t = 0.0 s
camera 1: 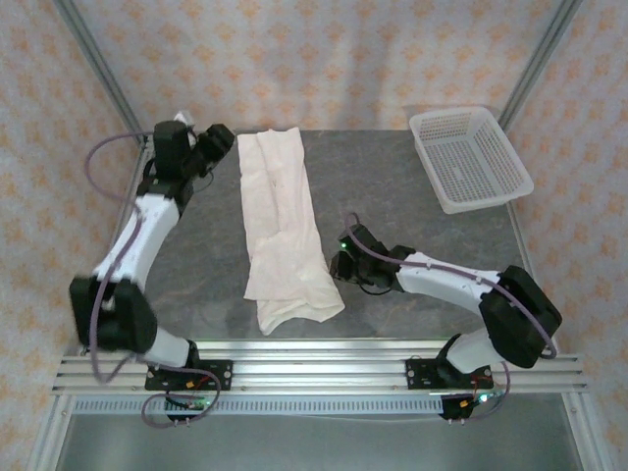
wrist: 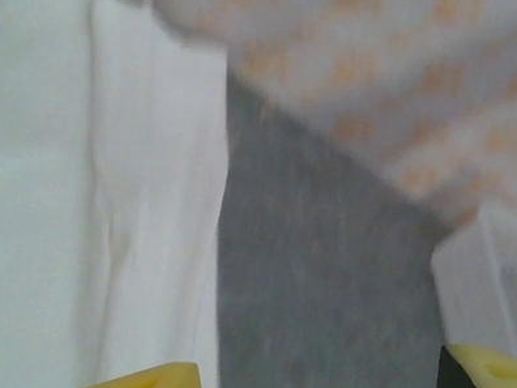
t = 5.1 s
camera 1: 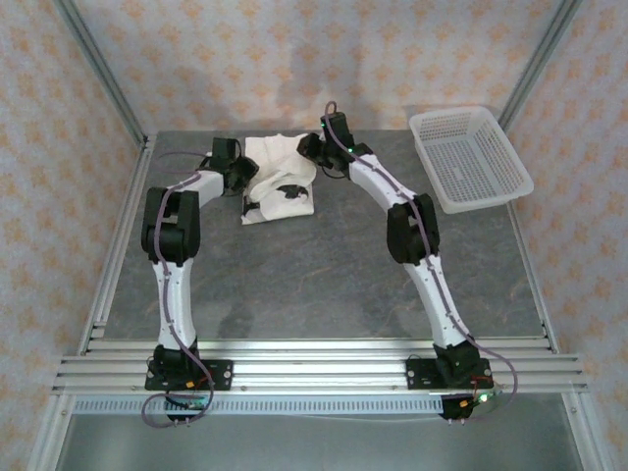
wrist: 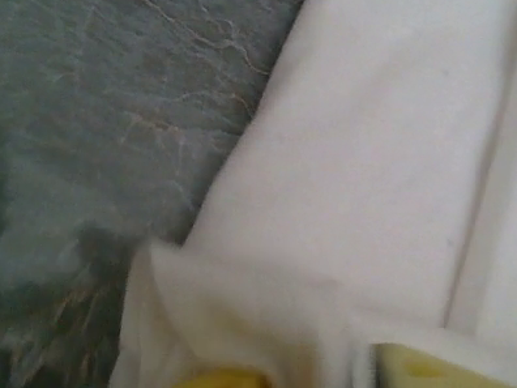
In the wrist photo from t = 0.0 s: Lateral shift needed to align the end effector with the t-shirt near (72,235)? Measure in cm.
left 17.0

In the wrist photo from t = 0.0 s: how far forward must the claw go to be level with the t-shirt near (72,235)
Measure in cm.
22.9

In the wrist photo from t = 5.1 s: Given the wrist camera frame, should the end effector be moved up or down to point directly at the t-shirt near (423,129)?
up

